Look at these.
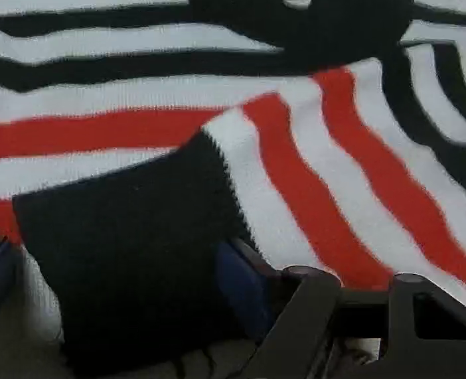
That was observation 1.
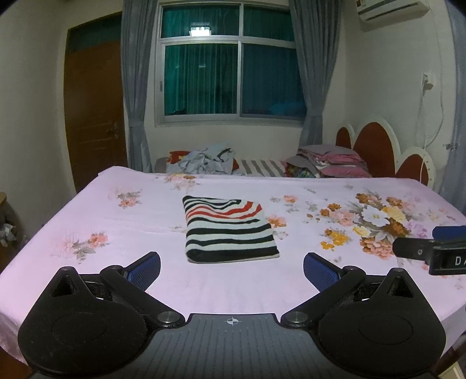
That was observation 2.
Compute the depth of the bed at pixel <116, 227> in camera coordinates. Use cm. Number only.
54.8
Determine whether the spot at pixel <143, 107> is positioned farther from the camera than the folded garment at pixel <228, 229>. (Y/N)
Y
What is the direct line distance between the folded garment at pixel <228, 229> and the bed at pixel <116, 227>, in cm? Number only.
32.0
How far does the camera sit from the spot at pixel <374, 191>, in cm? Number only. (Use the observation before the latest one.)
18.6
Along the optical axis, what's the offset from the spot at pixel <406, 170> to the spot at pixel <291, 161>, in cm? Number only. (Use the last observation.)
63.6
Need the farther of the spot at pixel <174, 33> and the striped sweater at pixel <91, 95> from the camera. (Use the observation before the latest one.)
spot at pixel <174, 33>
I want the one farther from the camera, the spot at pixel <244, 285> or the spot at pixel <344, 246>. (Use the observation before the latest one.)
spot at pixel <344, 246>
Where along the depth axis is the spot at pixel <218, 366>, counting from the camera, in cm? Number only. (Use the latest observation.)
4.1
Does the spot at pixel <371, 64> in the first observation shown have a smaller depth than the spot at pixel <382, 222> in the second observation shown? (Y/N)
Y
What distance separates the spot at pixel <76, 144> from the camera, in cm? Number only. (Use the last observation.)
200.4
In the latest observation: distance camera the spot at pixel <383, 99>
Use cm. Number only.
143.0
